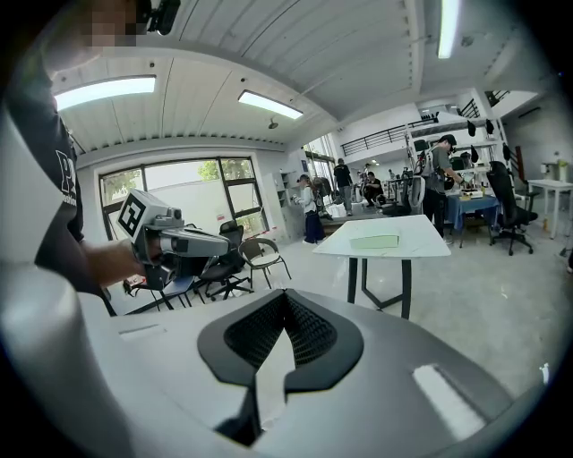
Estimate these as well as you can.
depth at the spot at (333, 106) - 2.31m
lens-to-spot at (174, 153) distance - 2.04m
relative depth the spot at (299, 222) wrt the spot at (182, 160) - 1.46m
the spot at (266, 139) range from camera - 3.41m
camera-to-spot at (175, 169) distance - 2.33m
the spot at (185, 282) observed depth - 1.49m
